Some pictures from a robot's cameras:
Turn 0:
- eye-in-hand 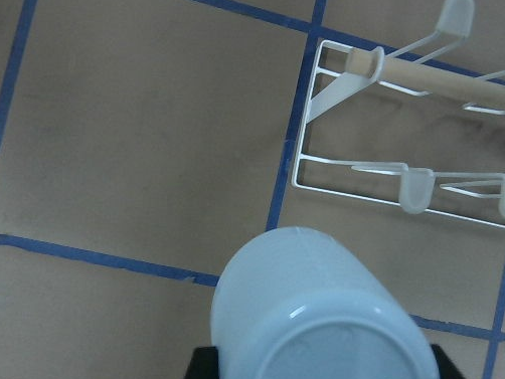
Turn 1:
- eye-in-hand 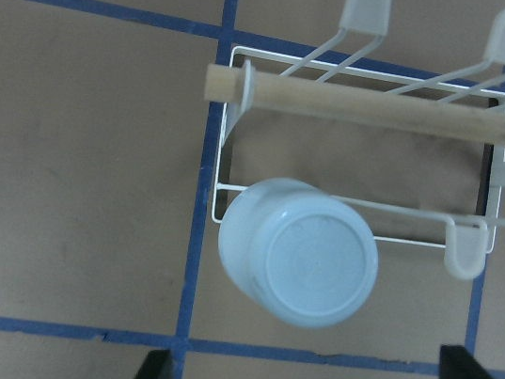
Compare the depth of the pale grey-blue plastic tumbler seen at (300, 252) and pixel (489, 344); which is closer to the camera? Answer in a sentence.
The pale grey-blue plastic tumbler seen at (300, 252) sits closer.
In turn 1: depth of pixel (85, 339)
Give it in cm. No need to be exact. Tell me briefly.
Somewhere near 33 centimetres.
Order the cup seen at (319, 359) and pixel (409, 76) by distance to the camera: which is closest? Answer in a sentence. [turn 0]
The nearer one is the cup seen at (319, 359).
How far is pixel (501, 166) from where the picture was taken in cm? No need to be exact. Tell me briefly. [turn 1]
Looks like 34 centimetres.
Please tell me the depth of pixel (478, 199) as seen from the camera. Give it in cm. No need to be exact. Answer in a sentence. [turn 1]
Its depth is about 35 centimetres.
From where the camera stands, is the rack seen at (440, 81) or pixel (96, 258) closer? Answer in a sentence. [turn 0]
Pretty sure it's the rack seen at (440, 81).
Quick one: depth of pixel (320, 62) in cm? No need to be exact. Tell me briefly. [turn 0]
42 centimetres from the camera.
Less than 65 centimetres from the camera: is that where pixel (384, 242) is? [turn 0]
yes
